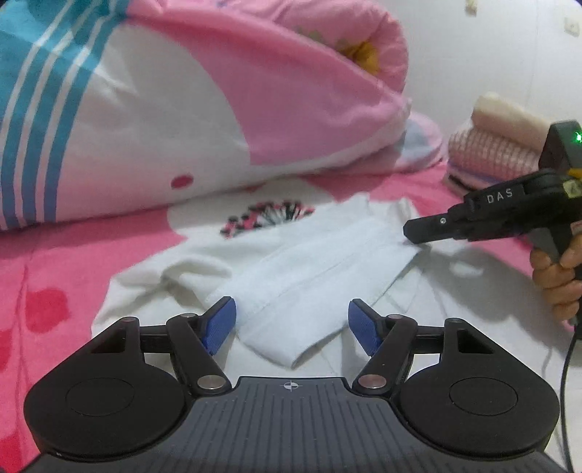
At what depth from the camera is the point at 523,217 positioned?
0.158 meters

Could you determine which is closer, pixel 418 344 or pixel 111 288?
pixel 418 344

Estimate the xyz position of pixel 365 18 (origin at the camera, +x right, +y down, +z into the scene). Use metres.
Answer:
(0.116, -0.349, 0.312)

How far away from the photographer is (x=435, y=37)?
1022 millimetres

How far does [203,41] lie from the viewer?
0.554 ft

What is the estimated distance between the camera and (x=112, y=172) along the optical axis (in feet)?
0.635

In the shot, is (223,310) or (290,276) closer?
(223,310)

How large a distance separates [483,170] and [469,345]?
1.383 feet

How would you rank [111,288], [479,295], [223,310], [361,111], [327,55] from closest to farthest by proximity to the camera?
1. [223,310]
2. [111,288]
3. [479,295]
4. [327,55]
5. [361,111]

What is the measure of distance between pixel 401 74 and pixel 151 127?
1.371 feet

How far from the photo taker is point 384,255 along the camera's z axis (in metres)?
0.213

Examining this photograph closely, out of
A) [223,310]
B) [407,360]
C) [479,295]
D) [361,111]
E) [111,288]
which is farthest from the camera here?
[361,111]

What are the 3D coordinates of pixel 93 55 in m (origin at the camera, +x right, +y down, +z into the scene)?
(-0.157, -0.146, 0.134)

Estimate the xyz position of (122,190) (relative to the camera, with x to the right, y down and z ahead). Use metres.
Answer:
(-0.154, -0.045, 0.212)

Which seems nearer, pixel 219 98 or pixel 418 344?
pixel 418 344

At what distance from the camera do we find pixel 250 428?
1.83 inches

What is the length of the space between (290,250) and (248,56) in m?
0.168

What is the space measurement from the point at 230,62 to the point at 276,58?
43mm

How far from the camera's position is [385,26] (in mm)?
326

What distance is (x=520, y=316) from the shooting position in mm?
159

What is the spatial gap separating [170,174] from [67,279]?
0.422 feet

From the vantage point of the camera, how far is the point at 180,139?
20.6 centimetres

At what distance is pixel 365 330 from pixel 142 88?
8.86 inches
